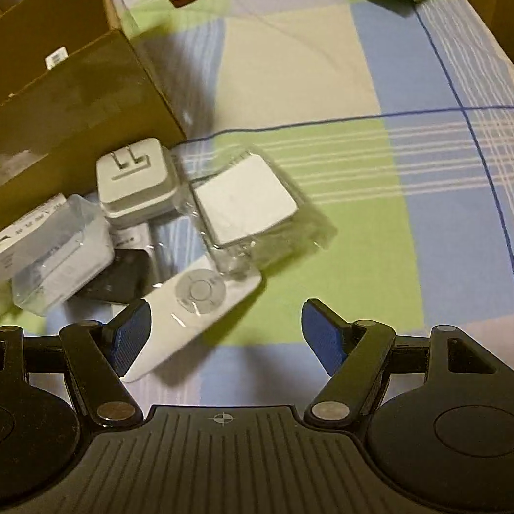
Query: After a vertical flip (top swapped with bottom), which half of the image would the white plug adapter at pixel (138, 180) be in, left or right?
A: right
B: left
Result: B
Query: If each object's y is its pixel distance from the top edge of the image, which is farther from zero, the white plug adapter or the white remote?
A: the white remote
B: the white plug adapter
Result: A
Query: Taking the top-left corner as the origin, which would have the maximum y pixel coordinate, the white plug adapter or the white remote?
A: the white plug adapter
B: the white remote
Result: B
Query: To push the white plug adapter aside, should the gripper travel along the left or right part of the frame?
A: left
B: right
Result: A
